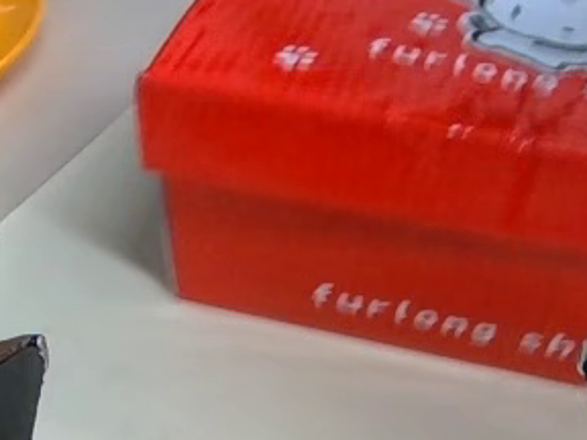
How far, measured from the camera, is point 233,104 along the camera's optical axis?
0.210m

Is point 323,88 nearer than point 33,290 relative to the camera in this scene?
Yes

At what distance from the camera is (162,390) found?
246mm

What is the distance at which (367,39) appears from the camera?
0.755 feet

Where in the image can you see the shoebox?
[516,141]

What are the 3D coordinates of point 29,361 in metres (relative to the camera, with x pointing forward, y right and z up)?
(0.095, -0.032, -0.017)

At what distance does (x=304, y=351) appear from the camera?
0.258m

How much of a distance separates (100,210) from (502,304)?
156mm

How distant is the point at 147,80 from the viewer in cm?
21.4

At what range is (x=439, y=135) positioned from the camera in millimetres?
201

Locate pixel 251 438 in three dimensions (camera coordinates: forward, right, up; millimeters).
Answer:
(234, -13, -65)

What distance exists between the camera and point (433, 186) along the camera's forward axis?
0.209 meters

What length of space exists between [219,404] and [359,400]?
0.043 m

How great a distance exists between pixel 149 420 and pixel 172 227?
6.0 cm

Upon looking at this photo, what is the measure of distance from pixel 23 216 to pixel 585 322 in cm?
20.4

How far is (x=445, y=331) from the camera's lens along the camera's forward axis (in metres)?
0.246

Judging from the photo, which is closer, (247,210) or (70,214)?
(247,210)
